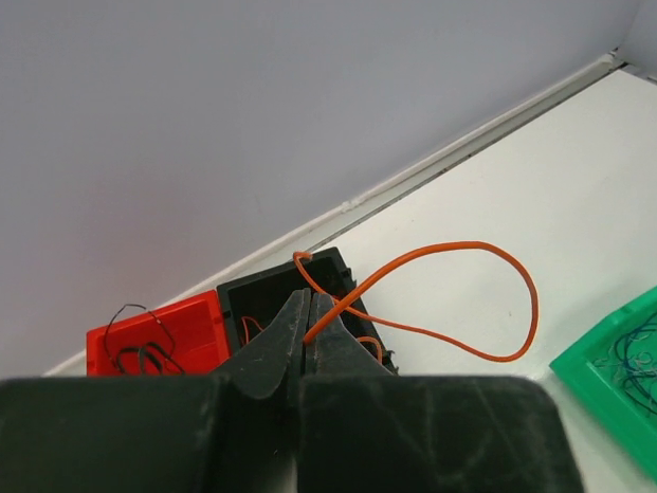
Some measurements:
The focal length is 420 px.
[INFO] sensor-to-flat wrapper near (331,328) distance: flat wrapper not found
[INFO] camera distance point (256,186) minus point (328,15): 8.3 centimeters
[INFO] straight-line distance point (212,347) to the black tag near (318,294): black tag not visible
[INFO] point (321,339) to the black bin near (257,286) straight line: 29.5 centimeters
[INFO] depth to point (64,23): 26.2 centimeters
